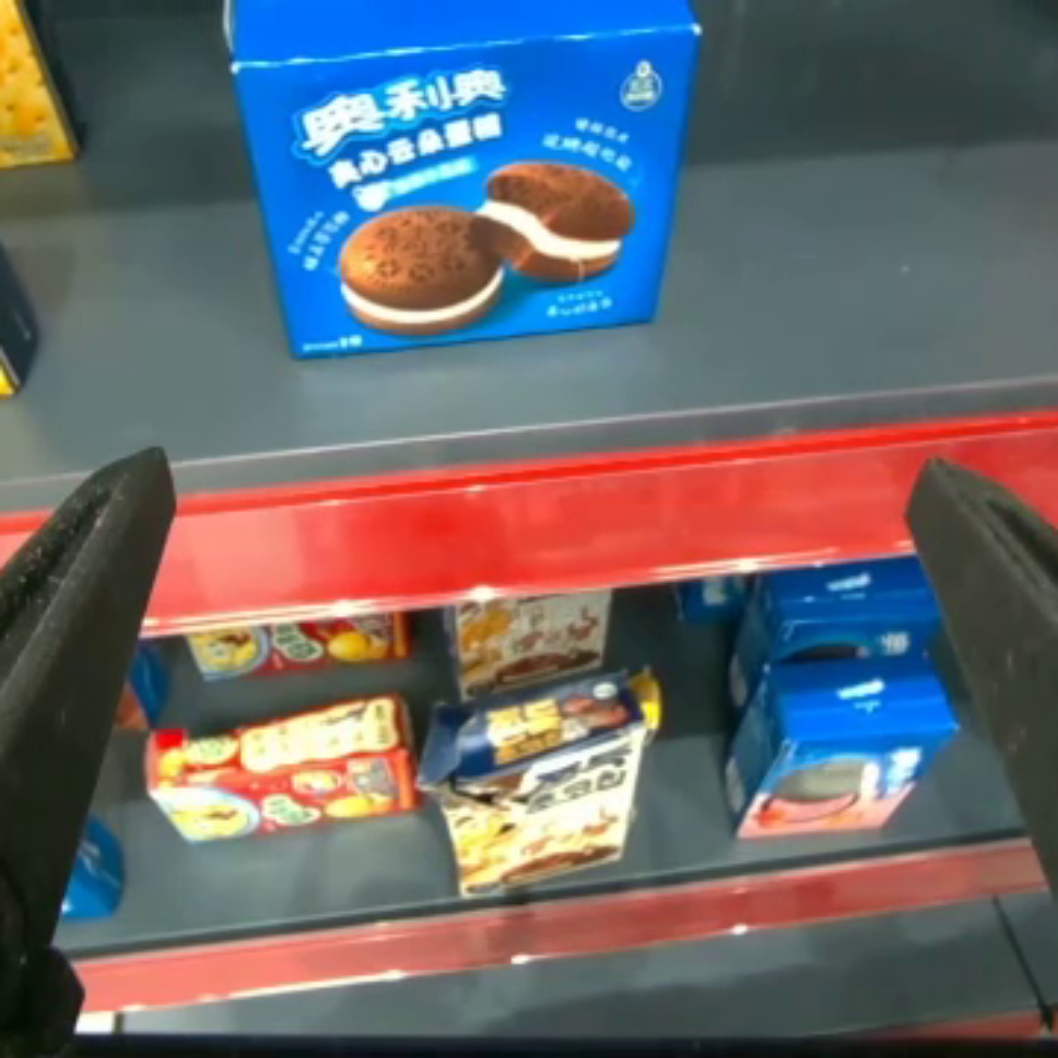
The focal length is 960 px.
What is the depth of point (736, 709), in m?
0.646
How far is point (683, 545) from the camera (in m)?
0.277
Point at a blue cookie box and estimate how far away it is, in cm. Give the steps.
Pixel: (401, 98)
Edges: (257, 179), (674, 179)
Apparent size = 674 − 257 = 417 px
Actual size ≈ 10.7 cm
Distance = focal length × actual size ÷ apparent size = 960 × 10.7 ÷ 417 = 24.6 cm
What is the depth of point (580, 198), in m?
0.252
